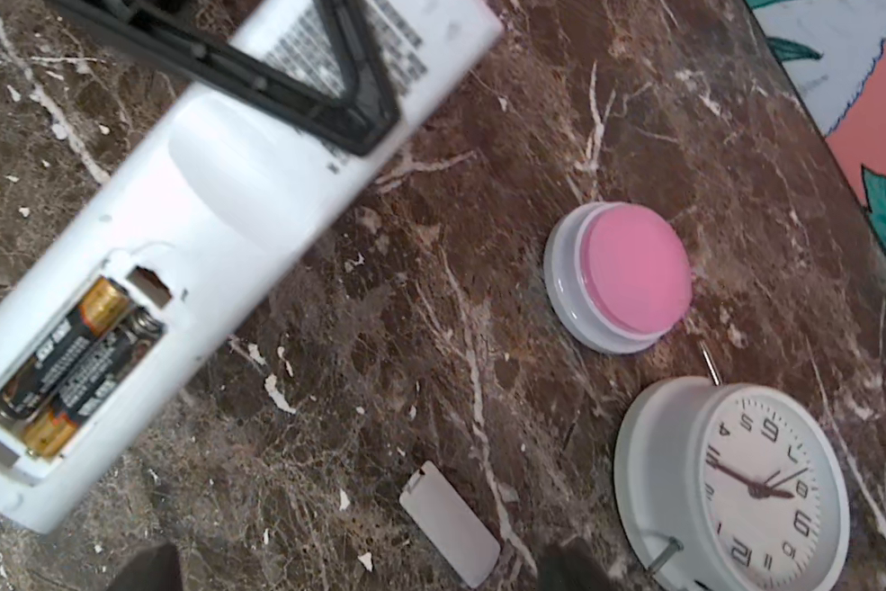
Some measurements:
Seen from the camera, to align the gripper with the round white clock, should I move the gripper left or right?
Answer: right
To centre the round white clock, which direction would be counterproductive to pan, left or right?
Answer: left
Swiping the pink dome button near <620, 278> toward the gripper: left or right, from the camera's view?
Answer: left
